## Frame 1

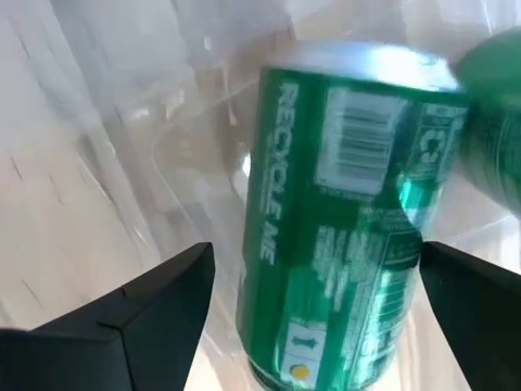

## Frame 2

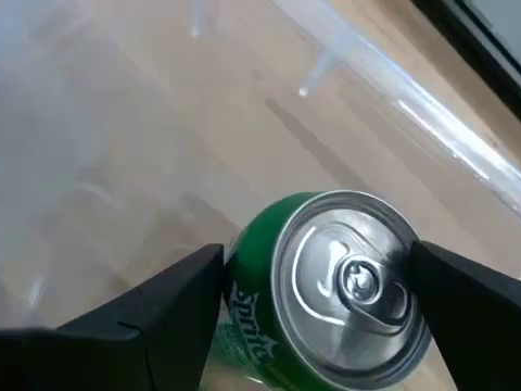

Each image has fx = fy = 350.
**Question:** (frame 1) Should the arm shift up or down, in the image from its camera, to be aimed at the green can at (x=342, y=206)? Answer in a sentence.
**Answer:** In the wrist camera frame, the gripper points at the green can at (x=342, y=206) by going up.

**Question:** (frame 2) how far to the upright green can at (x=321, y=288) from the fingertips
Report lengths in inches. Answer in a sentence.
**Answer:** Measured from the fingertips, the upright green can at (x=321, y=288) is 0.7 inches away.

